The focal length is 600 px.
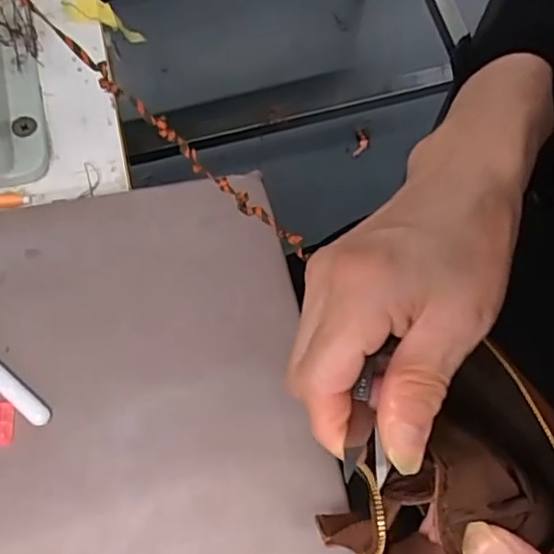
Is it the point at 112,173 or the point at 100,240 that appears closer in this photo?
the point at 100,240

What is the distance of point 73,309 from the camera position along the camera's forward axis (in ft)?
1.134

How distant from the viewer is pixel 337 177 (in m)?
1.345

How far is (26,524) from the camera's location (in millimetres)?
299

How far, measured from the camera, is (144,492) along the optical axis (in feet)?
1.024

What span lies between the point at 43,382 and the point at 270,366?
0.126 m

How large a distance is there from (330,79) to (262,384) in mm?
1276

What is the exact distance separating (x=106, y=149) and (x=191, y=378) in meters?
0.171

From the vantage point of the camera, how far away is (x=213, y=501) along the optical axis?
1.020 feet

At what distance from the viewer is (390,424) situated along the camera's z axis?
0.226m

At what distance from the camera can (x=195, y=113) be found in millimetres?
1459

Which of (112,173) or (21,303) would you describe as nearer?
(21,303)

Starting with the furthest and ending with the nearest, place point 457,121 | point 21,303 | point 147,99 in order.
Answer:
point 147,99 → point 21,303 → point 457,121

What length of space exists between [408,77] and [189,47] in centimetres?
59.8

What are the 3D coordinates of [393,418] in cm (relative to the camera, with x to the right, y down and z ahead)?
(4.4, 5.4, 22.6)

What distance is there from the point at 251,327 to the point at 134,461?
98 millimetres

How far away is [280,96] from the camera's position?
148.9 centimetres

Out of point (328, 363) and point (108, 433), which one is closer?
point (328, 363)

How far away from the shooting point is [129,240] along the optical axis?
14.25 inches

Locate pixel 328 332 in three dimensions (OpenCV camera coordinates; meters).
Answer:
(0.019, 0.021, 0.224)

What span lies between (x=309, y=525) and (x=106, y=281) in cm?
17.9

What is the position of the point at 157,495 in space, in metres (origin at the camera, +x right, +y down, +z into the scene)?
(-0.064, 0.117, 0.312)

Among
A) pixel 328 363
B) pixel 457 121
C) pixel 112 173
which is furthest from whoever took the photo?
pixel 112 173
